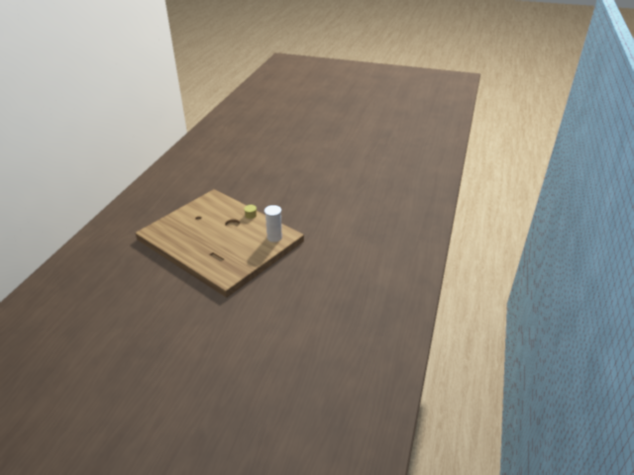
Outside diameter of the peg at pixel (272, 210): 2.1 cm
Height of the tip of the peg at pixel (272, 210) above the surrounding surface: 4.6 cm
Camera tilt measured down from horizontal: 38 deg
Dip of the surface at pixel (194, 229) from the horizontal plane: 0 deg
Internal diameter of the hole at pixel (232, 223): 2.2 cm
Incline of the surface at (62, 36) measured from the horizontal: 90 deg
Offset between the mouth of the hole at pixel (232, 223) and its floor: 0.6 cm
